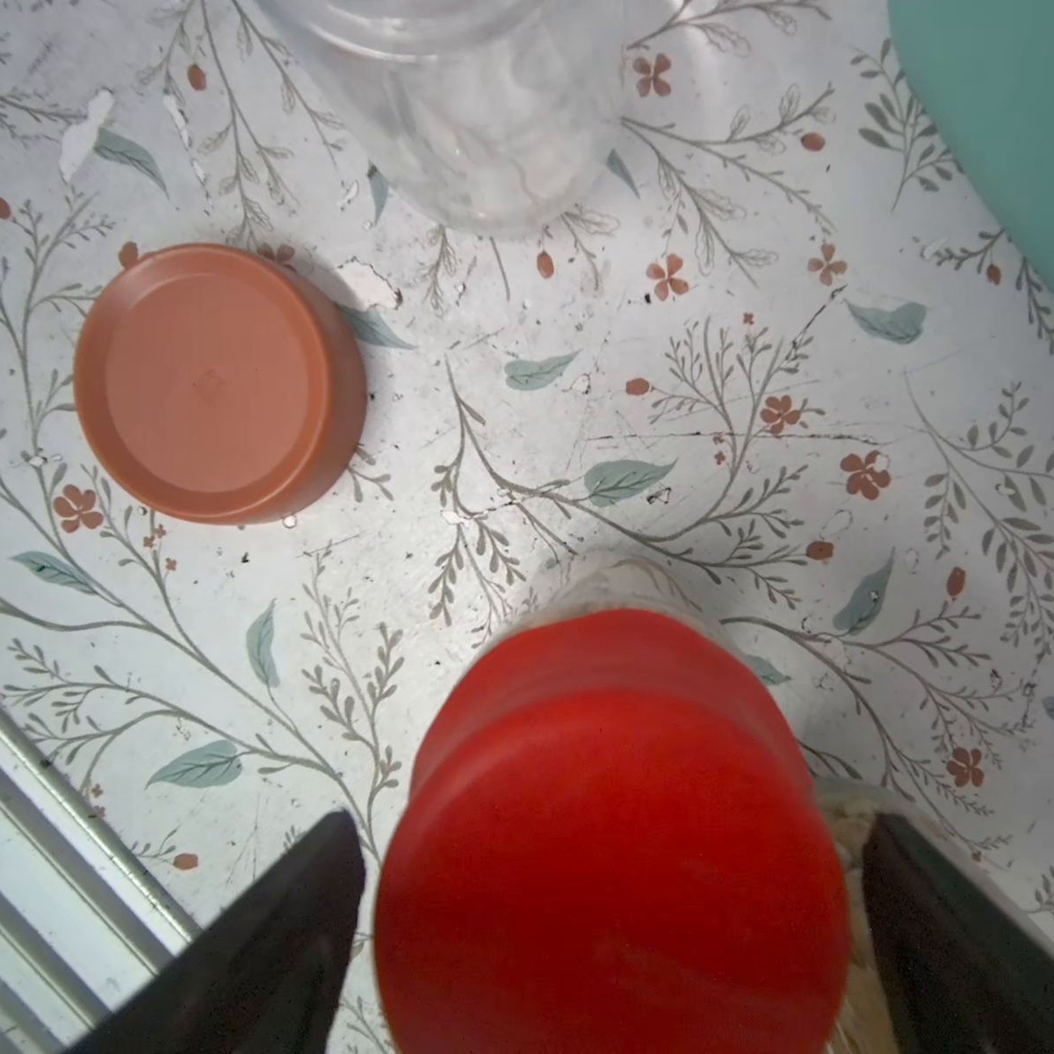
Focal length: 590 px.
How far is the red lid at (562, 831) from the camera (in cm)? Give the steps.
True size ≈ 5.7 cm
Endpoints: (395, 831), (827, 831)
Size in pixels = 827 - 395 = 432 px
Distance from the camera = focal length × true size / size in pixels = 590 × 5.7 / 432 = 7.8 cm
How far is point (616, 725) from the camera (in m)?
0.075
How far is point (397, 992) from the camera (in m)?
0.075
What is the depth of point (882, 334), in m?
0.205
